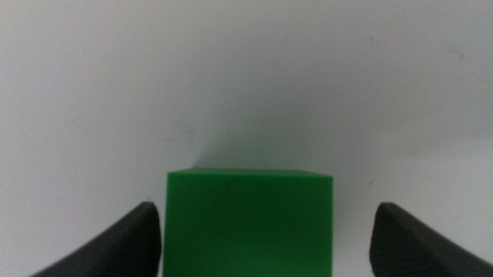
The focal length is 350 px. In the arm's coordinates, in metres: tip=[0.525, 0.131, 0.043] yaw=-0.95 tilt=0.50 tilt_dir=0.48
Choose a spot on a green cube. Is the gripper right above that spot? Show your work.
Green cube: at (250, 223)
Spot straight below the gripper: (263, 234)
Offset right in the picture: about -0.005 m
Offset up in the picture: about 0.005 m
Picture right, in the arm's axes = (cos(yaw), sin(yaw)) = (cos(-0.95), sin(-0.95)) = (0.582, -0.813)
Picture up, in the arm's axes = (-sin(yaw), cos(yaw)) = (0.813, 0.582)
Move = offset right * picture right + offset up * picture up = -0.005 * (0.582, -0.813) + 0.005 * (0.813, 0.582) = (0.001, 0.007) m
Target = tip + move = (0.525, 0.131) + (0.001, 0.007) = (0.526, 0.138) m
Distance to move = sqrt(0.001^2 + 0.007^2) = 0.007 m
Lined up (within 0.02 m)? 0.007 < 0.02, so yes
